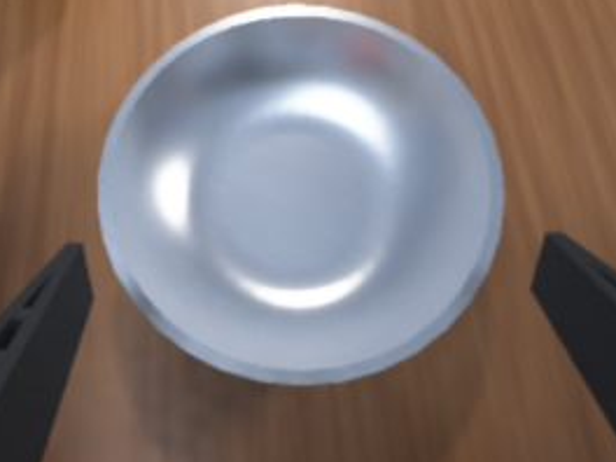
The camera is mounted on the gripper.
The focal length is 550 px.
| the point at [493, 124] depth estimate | 16.9 cm |
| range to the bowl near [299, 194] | 15.6 cm |
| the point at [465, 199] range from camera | 14.2 cm |
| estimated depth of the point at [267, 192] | 15.6 cm |
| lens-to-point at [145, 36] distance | 17.3 cm |
